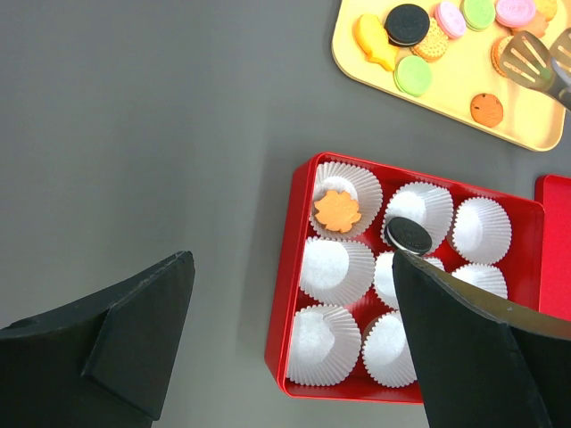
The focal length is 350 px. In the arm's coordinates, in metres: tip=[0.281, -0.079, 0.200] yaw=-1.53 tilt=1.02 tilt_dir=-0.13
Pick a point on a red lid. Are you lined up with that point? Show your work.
Red lid: pixel (551, 187)
Spot straight below the gripper: (241, 259)
Gap right in the image ≈ 0.376 m
Gap up in the image ≈ 0.087 m
Image right, in the arm's axes = (cos(yaw), sin(yaw)) = (cos(-1.53), sin(-1.53)) = (0.041, -0.999)
Image up, in the arm's axes = (-sin(yaw), cos(yaw)) = (0.999, 0.041)
Move = gap right · image right + gap up · image up = 0.376 · (0.041, -0.999) + 0.087 · (0.999, 0.041) = (0.102, -0.372) m
Target = tip + move = (0.281, -0.079) + (0.102, -0.372) = (0.383, -0.451) m
Length of the move = √(0.102² + (-0.372)²) = 0.386 m
Lined up (within 0.02 m)? 0.386 ≥ 0.02, so no
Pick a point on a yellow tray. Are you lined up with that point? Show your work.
Yellow tray: pixel (465, 73)
Spot straight below the gripper: (241, 259)
Gap right in the image ≈ 0.254 m
Gap up in the image ≈ 0.214 m
Image right, in the arm's axes = (cos(yaw), sin(yaw)) = (cos(-1.53), sin(-1.53)) = (0.041, -0.999)
Image up, in the arm's axes = (-sin(yaw), cos(yaw)) = (0.999, 0.041)
Move = gap right · image right + gap up · image up = 0.254 · (0.041, -0.999) + 0.214 · (0.999, 0.041) = (0.224, -0.245) m
Target = tip + move = (0.281, -0.079) + (0.224, -0.245) = (0.505, -0.324) m
Length of the move = √(0.224² + (-0.245)²) = 0.332 m
Lined up (within 0.02 m)? 0.332 ≥ 0.02, so no
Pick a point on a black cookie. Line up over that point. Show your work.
Black cookie: pixel (407, 24)
Spot straight below the gripper: (241, 259)
Gap right in the image ≈ 0.166 m
Gap up in the image ≈ 0.245 m
Image right, in the arm's axes = (cos(yaw), sin(yaw)) = (cos(-1.53), sin(-1.53)) = (0.041, -0.999)
Image up, in the arm's axes = (-sin(yaw), cos(yaw)) = (0.999, 0.041)
Move = gap right · image right + gap up · image up = 0.166 · (0.041, -0.999) + 0.245 · (0.999, 0.041) = (0.252, -0.156) m
Target = tip + move = (0.281, -0.079) + (0.252, -0.156) = (0.533, -0.235) m
Length of the move = √(0.252² + (-0.156)²) = 0.296 m
Lined up to begin with (within 0.02 m)? 0.296 ≥ 0.02, so no
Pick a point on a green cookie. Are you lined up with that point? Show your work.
Green cookie: pixel (413, 75)
Spot straight below the gripper: (241, 259)
Gap right in the image ≈ 0.180 m
Gap up in the image ≈ 0.197 m
Image right, in the arm's axes = (cos(yaw), sin(yaw)) = (cos(-1.53), sin(-1.53)) = (0.041, -0.999)
Image up, in the arm's axes = (-sin(yaw), cos(yaw)) = (0.999, 0.041)
Move = gap right · image right + gap up · image up = 0.180 · (0.041, -0.999) + 0.197 · (0.999, 0.041) = (0.204, -0.172) m
Target = tip + move = (0.281, -0.079) + (0.204, -0.172) = (0.485, -0.251) m
Length of the move = √(0.204² + (-0.172)²) = 0.267 m
Lined up (within 0.02 m)? 0.267 ≥ 0.02, so no
